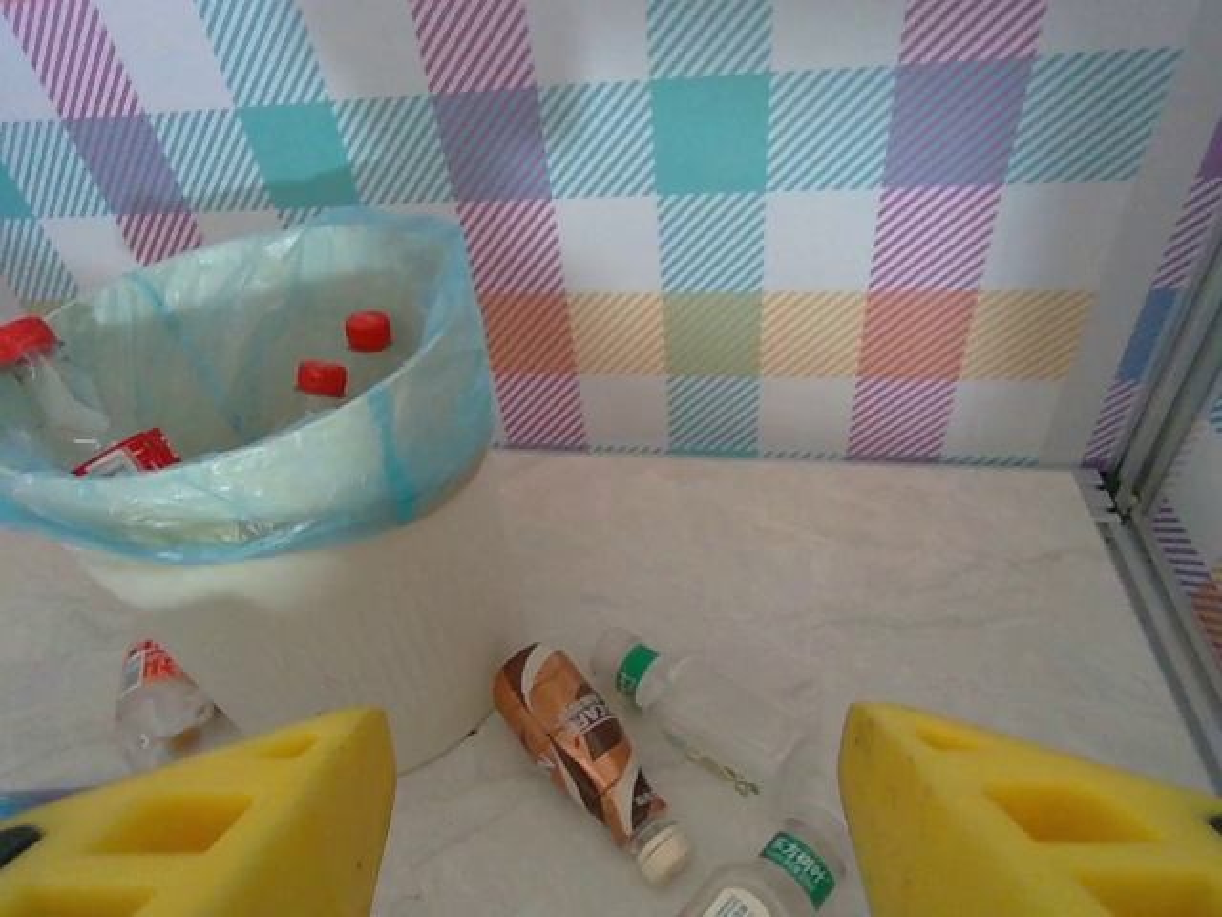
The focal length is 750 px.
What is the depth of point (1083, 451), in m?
0.694
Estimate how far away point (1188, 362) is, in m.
0.594
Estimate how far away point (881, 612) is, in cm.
58.1
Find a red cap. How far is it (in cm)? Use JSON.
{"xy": [319, 377], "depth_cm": 47.1}
